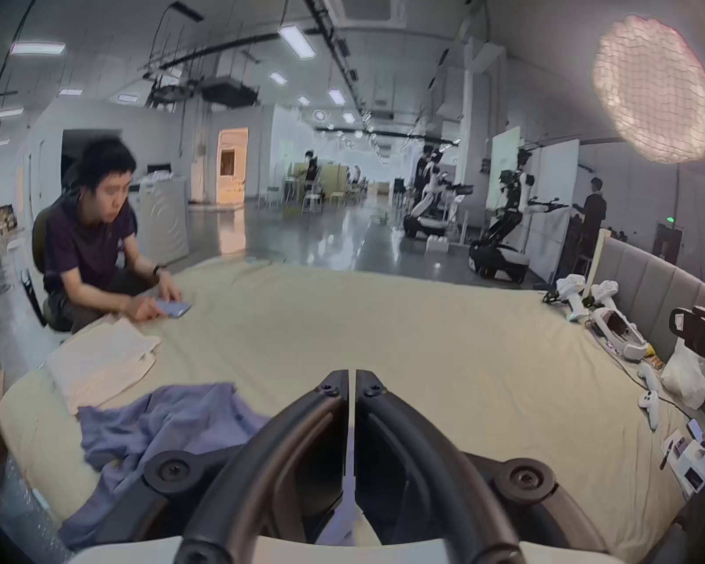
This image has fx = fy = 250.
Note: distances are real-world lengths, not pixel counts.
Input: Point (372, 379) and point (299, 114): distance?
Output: 811.2 centimeters.
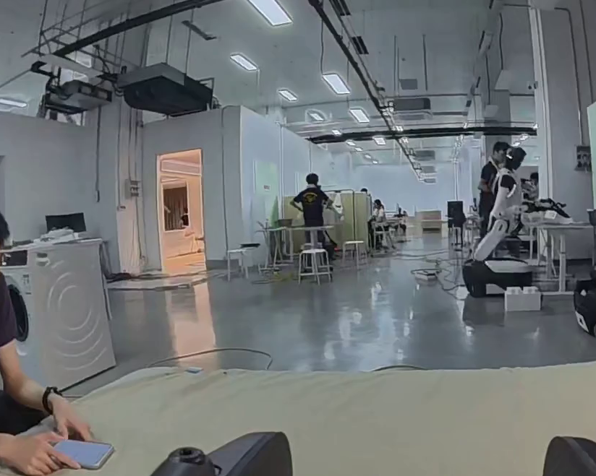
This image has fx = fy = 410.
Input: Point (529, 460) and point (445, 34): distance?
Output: 764.7 centimeters.
